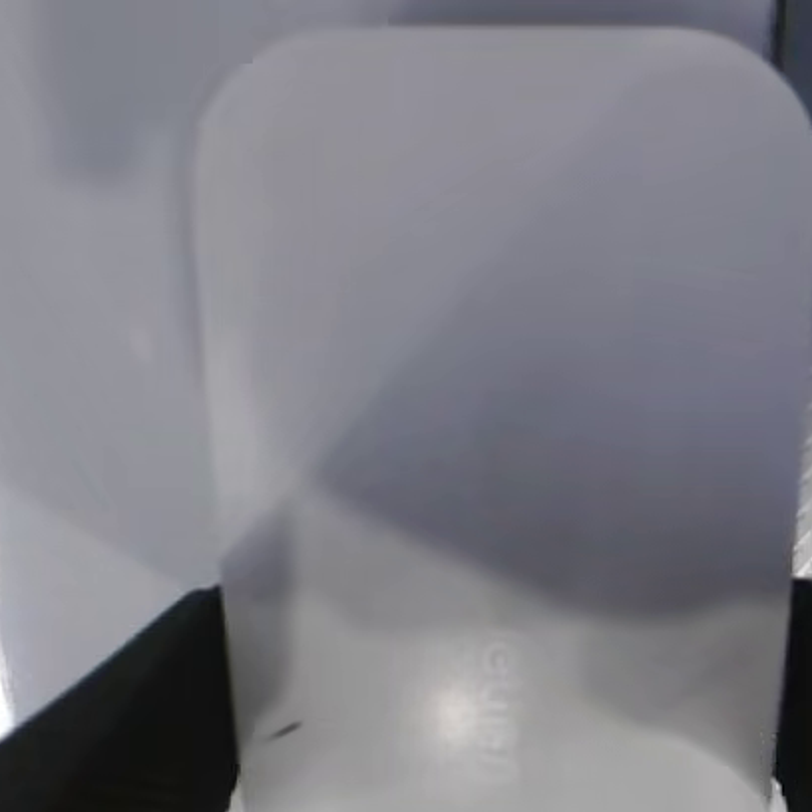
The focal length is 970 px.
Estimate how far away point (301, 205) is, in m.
0.093
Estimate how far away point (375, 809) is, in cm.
11.1
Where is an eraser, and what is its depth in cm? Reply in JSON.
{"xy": [508, 440], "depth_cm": 9.8}
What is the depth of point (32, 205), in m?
0.123
